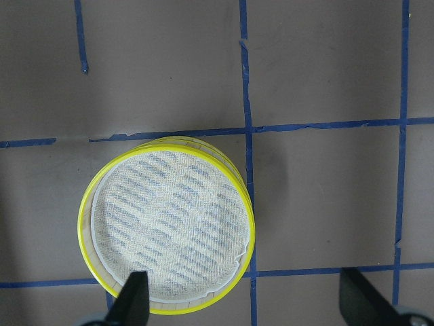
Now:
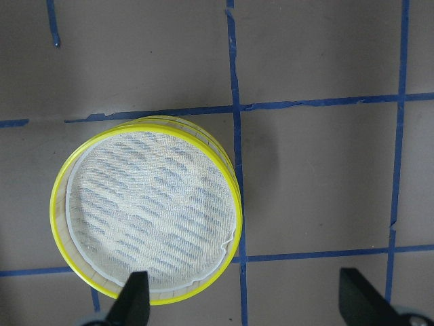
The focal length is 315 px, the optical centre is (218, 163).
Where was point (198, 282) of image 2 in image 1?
[212, 294]
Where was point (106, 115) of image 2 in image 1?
[127, 135]
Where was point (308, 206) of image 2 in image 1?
[316, 223]
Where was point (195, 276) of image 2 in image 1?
[210, 288]
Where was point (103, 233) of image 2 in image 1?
[124, 245]
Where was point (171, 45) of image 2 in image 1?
[190, 72]
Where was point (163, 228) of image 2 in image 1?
[179, 241]
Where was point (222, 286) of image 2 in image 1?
[232, 301]
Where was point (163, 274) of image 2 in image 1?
[179, 285]
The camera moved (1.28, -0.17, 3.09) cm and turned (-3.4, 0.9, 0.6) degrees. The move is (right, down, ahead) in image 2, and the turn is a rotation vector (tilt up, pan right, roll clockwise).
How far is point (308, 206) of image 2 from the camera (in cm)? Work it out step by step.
Same point in image 1: (316, 223)
Lens distortion: small
Corrected for the turn = (316, 223) rotated by (3.4, -0.9, -0.6) degrees = (310, 203)
Shift in y = 203 - 206 = -3 px, too small to triangulate
Depth ≈ 48.3 cm
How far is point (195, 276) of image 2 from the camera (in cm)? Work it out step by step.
Same point in image 1: (210, 288)
Lens distortion: small
Corrected for the turn = (210, 288) rotated by (3.4, -0.9, -0.6) degrees = (206, 267)
Shift in x = 206 - 195 = 11 px
Pixels from centre = 206 - 218 = -12 px
Depth = (focal length × move right - pixels from centre × move ahead) / shift = (315 × 1.28 - (-12) × 3.09) / 11 = (403.2 - (-37.08)) / 11 = 440.28 / 11 = 40.0 cm
